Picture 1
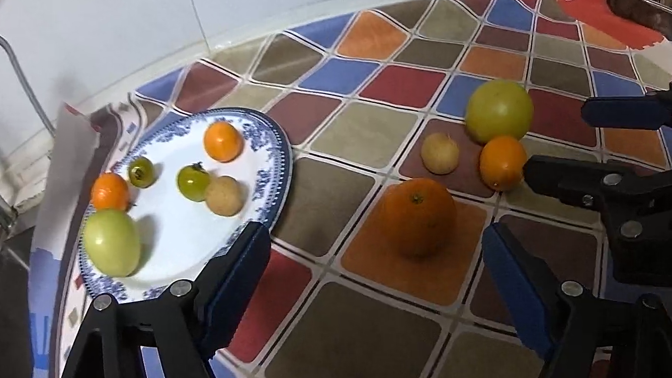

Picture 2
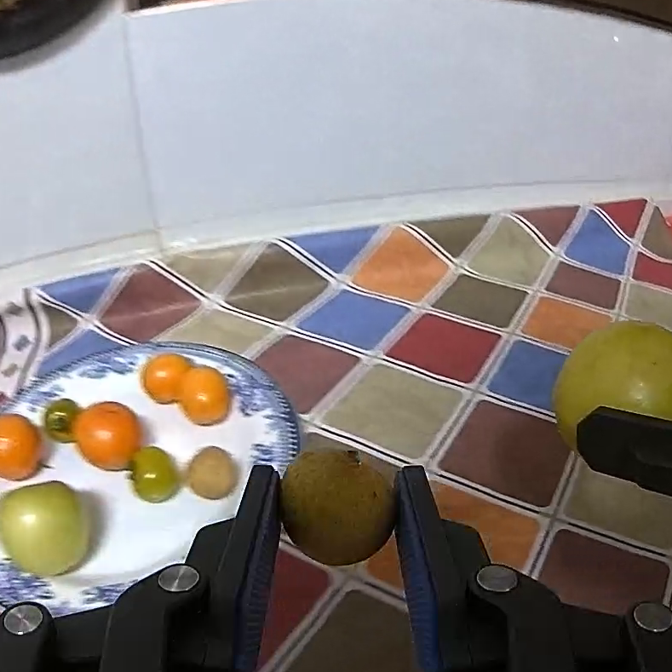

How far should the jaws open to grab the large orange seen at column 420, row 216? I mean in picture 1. Somewhere near 39 millimeters.
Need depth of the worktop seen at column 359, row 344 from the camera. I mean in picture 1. It's roughly 128 millimeters from the lens.
